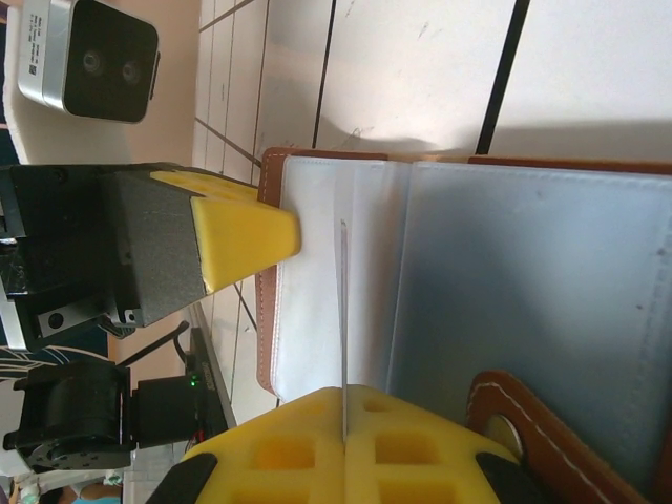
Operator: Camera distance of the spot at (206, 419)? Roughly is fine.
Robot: 15in
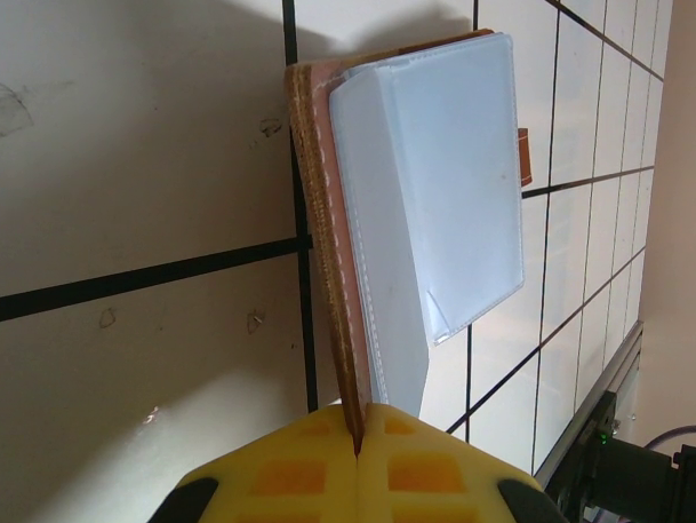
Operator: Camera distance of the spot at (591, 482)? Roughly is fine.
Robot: 15in
